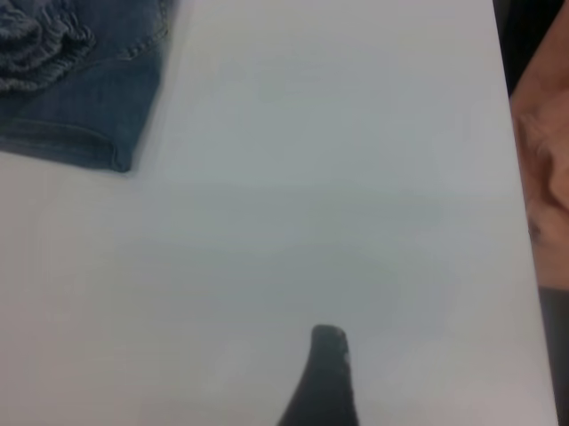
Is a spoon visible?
no
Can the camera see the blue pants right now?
yes
